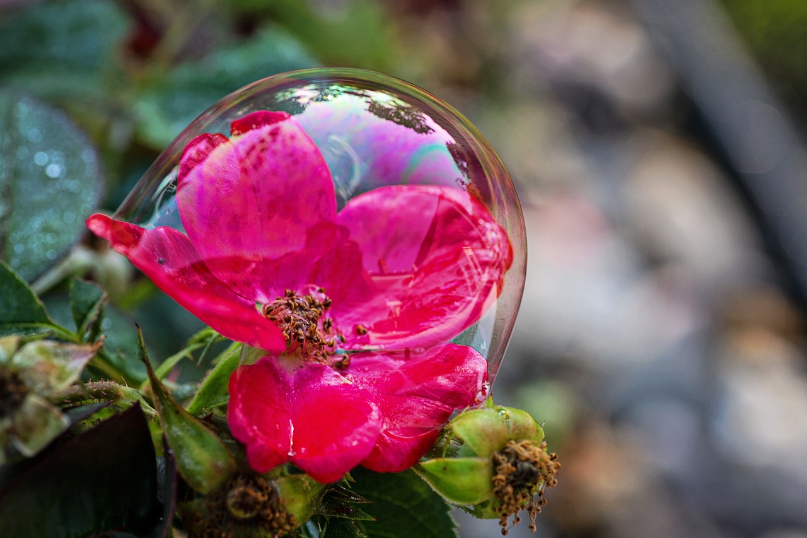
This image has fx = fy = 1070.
(1) What's the length of the vector from the iridescent bubble film near (368, 159) to the pink petal near (189, 280)? A rough figure will do.
Solution: around 34 mm
(2) What distance separates the iridescent bubble film from the camera? A rough figure will do.
Solution: around 155 mm
(3) The pink petal near (189, 280) and the pink flower: which is further from the camera?
Solution: the pink flower
